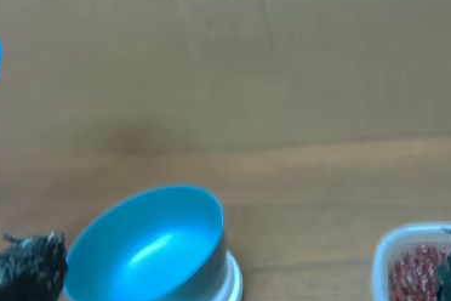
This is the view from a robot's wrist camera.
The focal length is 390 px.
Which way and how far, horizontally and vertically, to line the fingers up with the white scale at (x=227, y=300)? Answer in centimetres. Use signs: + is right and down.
(-3.5, 27.2)
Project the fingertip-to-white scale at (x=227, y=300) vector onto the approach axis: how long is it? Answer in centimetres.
21.5
